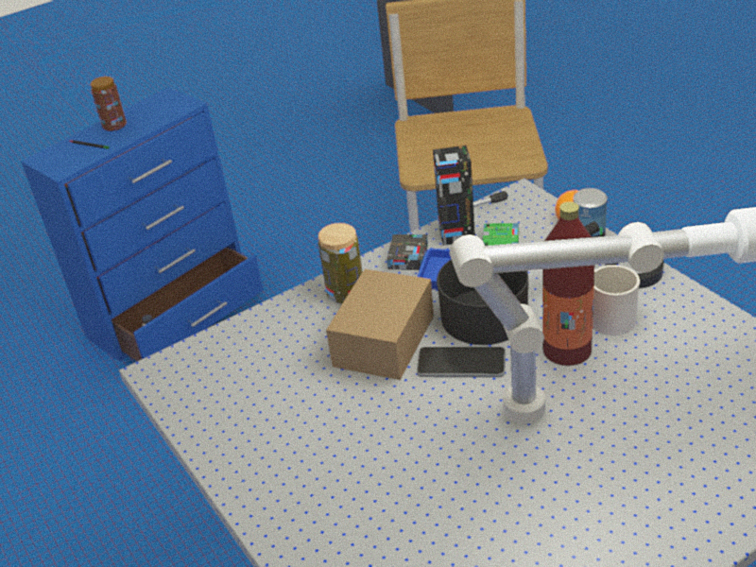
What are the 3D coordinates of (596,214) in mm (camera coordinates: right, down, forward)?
(430, -137, 1987)

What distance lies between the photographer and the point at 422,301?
1868 millimetres

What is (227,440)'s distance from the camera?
1.741 meters

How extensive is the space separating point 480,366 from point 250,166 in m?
2.431

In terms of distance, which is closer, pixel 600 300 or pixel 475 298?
pixel 600 300

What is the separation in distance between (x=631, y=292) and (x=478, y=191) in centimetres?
198.1

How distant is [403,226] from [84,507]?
4.899ft

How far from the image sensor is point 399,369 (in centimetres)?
179.9

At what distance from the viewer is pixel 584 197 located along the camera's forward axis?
6.559ft

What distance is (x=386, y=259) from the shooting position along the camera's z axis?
2.063 meters

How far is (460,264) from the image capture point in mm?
1485

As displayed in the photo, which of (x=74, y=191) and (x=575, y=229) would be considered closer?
(x=575, y=229)

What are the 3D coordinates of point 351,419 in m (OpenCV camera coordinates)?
(-0.047, 0.235, 1.751)

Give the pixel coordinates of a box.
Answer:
[406,251]

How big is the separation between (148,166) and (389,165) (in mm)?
1223

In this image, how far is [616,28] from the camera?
471.5 cm

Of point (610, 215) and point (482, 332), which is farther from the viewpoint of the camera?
point (610, 215)

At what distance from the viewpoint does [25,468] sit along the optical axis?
285.9cm
